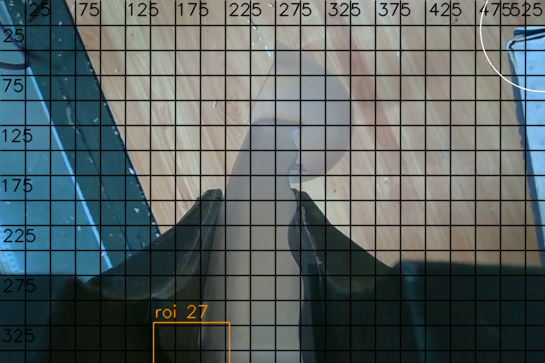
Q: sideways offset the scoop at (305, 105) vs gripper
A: Right 0.027 meters.
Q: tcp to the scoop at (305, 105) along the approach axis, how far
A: 0.041 meters.
